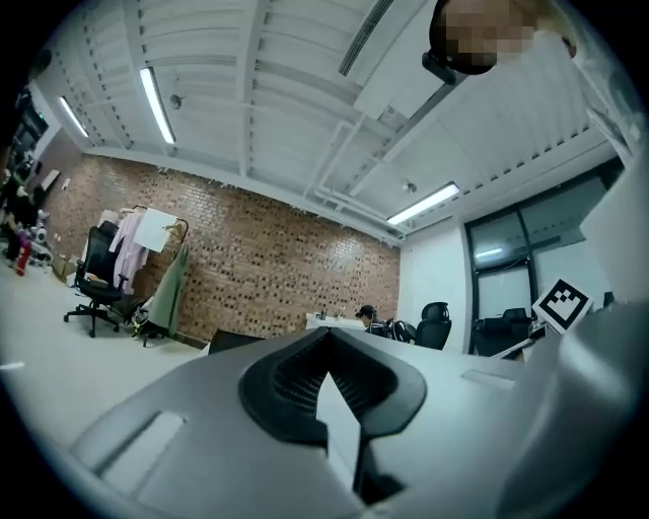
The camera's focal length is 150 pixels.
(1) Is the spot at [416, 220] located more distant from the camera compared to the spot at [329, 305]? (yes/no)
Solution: yes
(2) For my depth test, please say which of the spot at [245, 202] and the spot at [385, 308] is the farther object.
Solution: The spot at [385, 308] is the farther one.
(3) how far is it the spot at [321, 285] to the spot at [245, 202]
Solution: About 1.76 m, straight-line.
